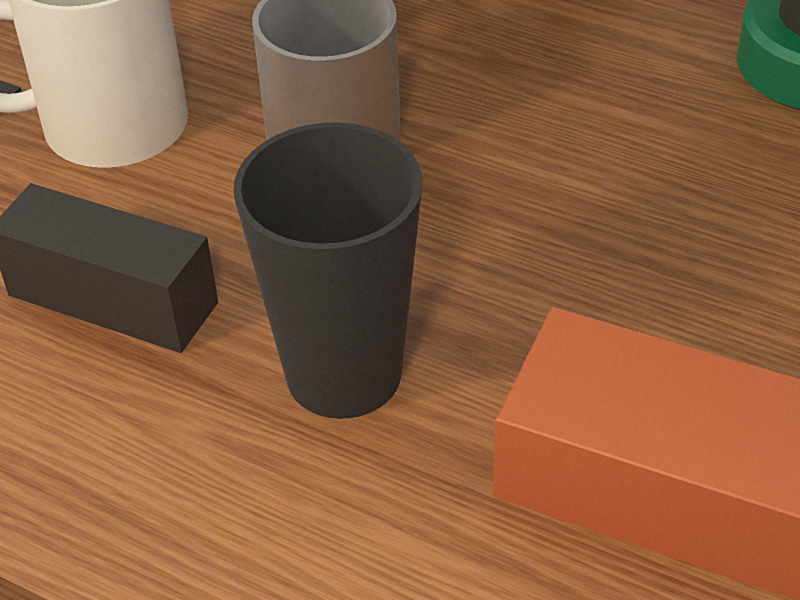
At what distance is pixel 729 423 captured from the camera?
54.6 centimetres

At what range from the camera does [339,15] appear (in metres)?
0.731

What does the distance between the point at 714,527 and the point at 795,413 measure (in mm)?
55

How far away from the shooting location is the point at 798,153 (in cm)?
73.1

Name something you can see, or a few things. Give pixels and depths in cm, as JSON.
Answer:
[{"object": "block", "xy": [107, 267], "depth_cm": 62.6}]

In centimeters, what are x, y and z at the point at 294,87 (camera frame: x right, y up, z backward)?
(-5.1, 10.2, -68.5)

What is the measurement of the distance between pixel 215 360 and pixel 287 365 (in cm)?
5.2

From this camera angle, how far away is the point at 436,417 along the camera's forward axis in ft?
2.028

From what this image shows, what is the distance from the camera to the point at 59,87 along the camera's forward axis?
0.704 meters

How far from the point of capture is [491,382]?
0.631 meters

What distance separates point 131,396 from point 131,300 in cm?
4.3

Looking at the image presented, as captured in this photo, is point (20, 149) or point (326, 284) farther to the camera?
point (20, 149)

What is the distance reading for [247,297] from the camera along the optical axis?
2.201ft

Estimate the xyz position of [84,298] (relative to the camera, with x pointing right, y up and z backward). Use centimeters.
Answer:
(-14.4, 0.1, -65.0)

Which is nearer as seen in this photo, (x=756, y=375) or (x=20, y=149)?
(x=756, y=375)

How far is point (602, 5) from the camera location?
2.707 feet

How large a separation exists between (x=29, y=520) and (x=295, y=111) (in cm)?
23.7
